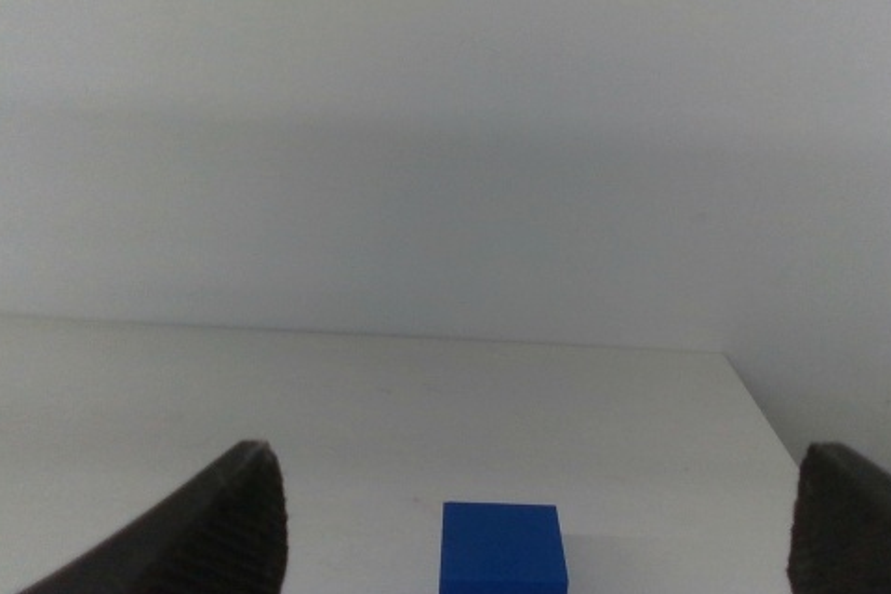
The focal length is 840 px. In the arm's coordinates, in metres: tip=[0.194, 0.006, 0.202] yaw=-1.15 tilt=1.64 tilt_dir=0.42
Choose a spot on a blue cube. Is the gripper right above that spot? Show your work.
Blue cube: pixel (501, 553)
Spot straight below the gripper: below the image
Offset right in the image ~ 0.007 m
Offset up in the image ~ 0.189 m
Image right, in the arm's axes = (cos(yaw), sin(yaw)) = (cos(-1.15), sin(-1.15)) = (0.408, -0.913)
Image up, in the arm's axes = (-sin(yaw), cos(yaw)) = (0.913, 0.408)
Move = offset right * image right + offset up * image up = 0.007 * (0.408, -0.913) + 0.189 * (0.913, 0.408) = (0.175, 0.071) m
Target = tip + move = (0.194, 0.006) + (0.175, 0.071) = (0.369, 0.077) m
Length of the move = sqrt(0.175**2 + 0.071**2) = 0.189 m
Lined up (within 0.02 m)? 0.189 >= 0.02, so no
